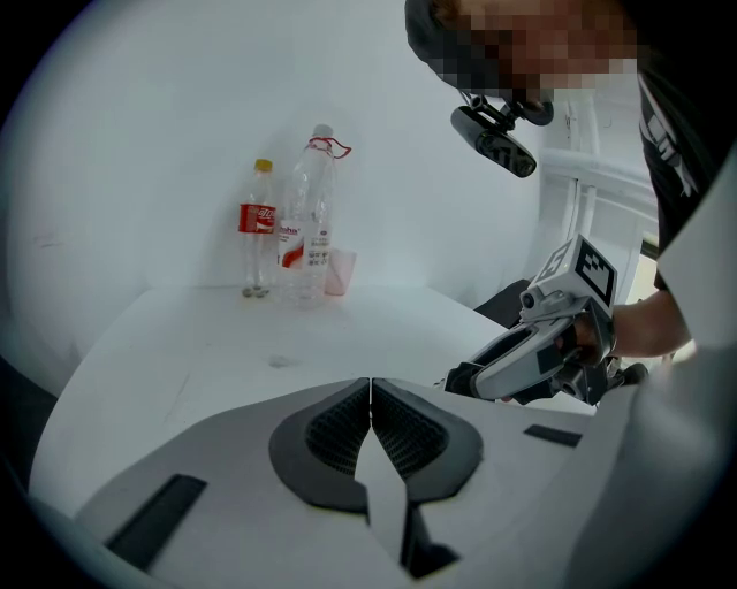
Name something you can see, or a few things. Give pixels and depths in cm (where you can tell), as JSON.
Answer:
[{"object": "red-labelled cola bottle", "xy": [255, 230], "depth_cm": 24.7}, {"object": "clear plastic bottle", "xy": [309, 206]}, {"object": "pink cup", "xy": [341, 275], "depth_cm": 37.4}]

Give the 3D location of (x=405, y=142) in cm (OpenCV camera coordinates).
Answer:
(8.6, -36.2, 33.3)

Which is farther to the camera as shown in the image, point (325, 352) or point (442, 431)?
point (325, 352)

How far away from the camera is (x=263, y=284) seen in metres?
0.306

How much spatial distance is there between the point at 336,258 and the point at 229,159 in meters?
0.282

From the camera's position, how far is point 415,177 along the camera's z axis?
1.274 ft

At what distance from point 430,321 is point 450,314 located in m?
0.090

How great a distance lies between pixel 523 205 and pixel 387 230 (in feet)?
2.973

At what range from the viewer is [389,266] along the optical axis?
0.478 m

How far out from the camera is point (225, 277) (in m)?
0.293

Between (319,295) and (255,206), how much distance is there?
0.631ft

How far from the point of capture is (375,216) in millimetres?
393

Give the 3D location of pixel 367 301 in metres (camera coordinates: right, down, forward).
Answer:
(-0.004, 0.019, 0.379)

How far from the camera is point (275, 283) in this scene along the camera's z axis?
31.0 centimetres

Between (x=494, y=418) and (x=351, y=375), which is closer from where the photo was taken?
(x=494, y=418)

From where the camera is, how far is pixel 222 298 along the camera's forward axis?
0.863 ft

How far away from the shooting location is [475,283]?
0.745m
